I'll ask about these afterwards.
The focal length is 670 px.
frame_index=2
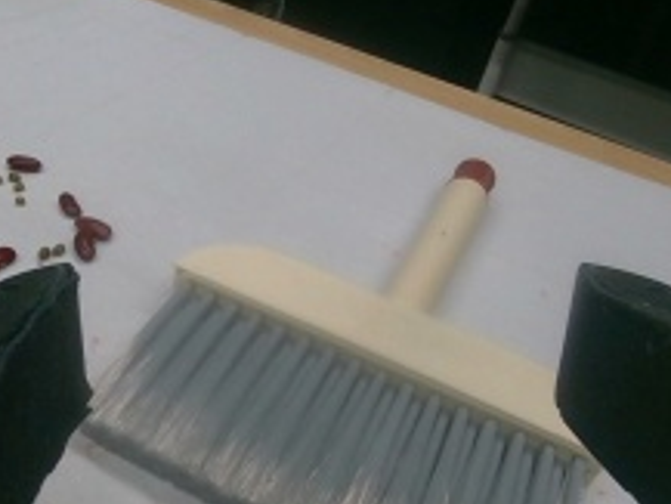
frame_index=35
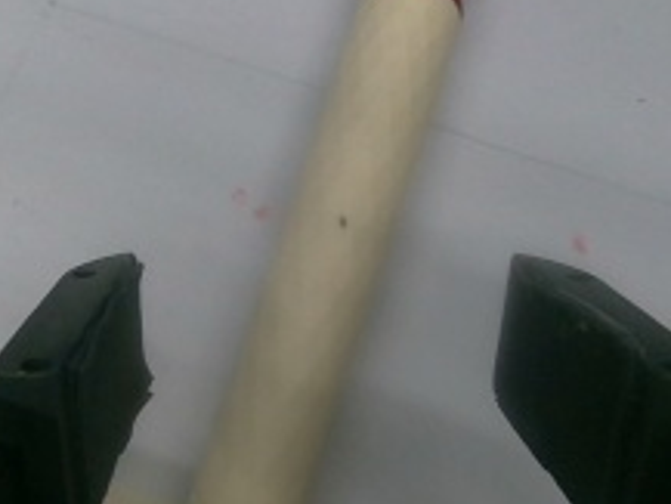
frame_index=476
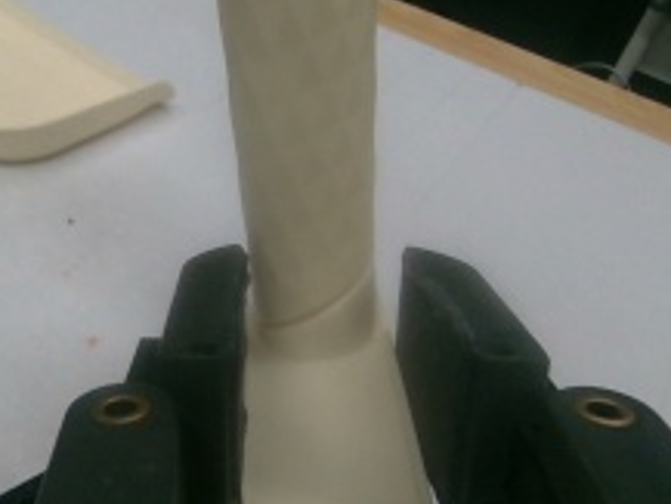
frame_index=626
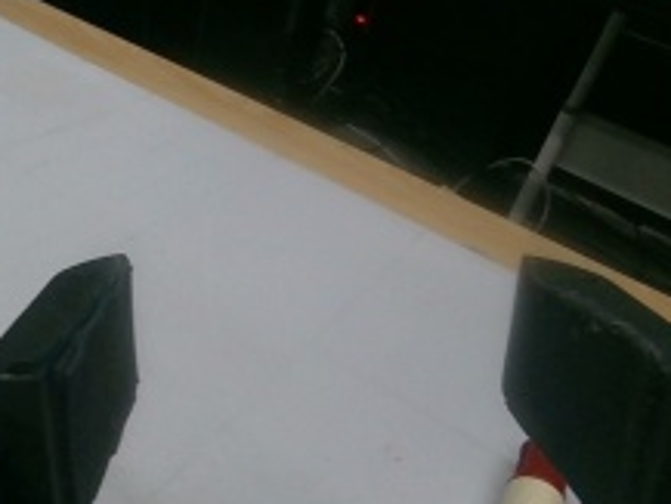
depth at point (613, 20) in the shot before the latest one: 162.3cm
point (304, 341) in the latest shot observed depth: 33.9cm
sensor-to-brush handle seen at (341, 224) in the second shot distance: 13.7cm
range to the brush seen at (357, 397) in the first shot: 23.8cm
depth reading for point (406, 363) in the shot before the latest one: 9.9cm
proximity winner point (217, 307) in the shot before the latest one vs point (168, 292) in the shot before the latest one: Point (217, 307) in the shot before the latest one
